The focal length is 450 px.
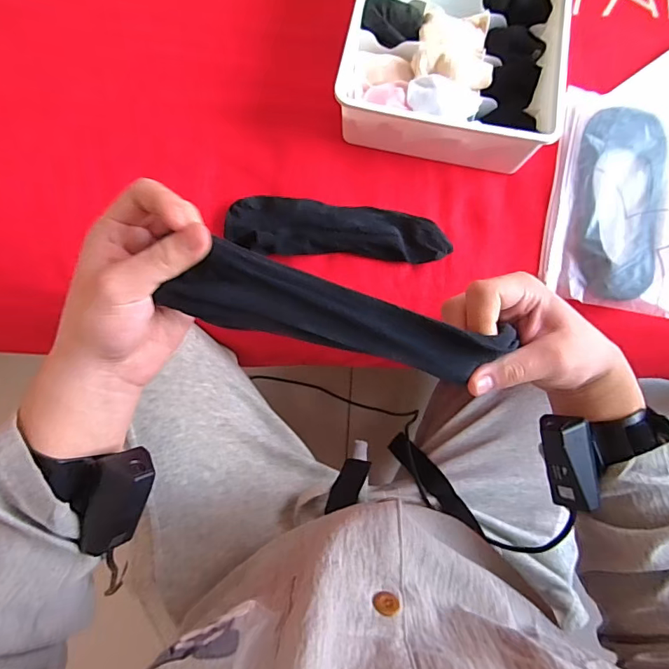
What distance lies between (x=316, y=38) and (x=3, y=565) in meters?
0.559

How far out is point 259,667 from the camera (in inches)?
9.34

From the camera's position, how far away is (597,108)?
1.527ft

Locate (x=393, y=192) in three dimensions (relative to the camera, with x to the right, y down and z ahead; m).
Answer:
(0.062, -0.150, 0.468)

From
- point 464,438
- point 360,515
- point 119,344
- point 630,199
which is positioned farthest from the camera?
point 464,438

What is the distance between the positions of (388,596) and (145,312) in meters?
0.239

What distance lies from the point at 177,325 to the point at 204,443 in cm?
16.5

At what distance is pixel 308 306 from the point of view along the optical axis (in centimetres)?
28.5

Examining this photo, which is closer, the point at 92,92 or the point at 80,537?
the point at 80,537

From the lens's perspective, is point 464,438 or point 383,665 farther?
point 464,438

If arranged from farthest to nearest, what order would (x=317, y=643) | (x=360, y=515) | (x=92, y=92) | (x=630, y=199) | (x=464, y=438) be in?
1. (x=464, y=438)
2. (x=92, y=92)
3. (x=630, y=199)
4. (x=360, y=515)
5. (x=317, y=643)

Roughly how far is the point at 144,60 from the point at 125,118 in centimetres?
7.9

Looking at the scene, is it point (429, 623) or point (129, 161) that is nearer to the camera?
point (429, 623)

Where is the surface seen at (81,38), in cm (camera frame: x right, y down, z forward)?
(-28.9, -34.0, 50.1)

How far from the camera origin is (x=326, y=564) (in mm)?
300

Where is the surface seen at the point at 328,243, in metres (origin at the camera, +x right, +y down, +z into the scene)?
(-0.006, -0.092, 0.445)

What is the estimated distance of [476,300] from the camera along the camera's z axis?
300 millimetres

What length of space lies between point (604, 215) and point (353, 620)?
420mm

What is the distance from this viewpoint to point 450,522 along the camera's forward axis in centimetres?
40.0

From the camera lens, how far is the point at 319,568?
295mm

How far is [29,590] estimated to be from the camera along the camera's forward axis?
0.969 feet

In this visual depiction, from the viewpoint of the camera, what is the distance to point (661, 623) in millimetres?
331

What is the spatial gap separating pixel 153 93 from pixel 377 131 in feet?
0.847
